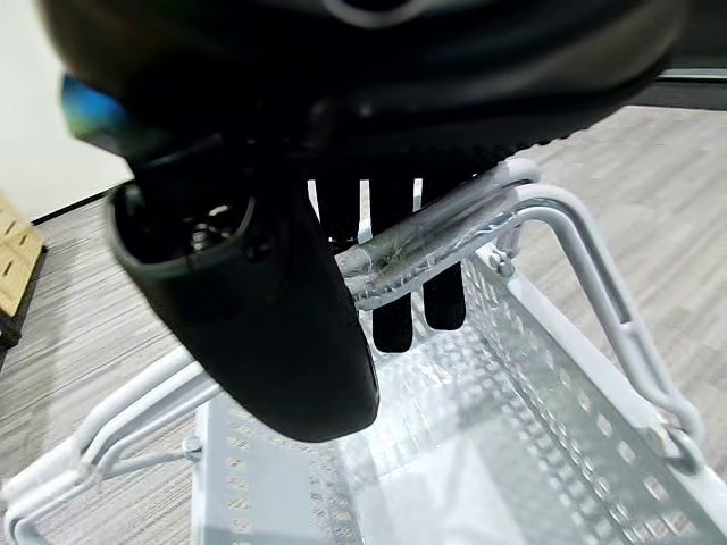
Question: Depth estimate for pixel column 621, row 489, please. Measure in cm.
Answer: 18.8

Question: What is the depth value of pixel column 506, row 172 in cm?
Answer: 10.7

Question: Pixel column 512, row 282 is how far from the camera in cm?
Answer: 27.4

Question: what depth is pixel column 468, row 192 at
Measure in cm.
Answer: 10.6

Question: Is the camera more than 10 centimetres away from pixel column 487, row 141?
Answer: Nope.

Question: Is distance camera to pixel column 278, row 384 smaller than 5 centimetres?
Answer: Nope.

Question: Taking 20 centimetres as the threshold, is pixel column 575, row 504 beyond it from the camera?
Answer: Yep.

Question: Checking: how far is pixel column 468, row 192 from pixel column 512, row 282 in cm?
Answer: 19.2

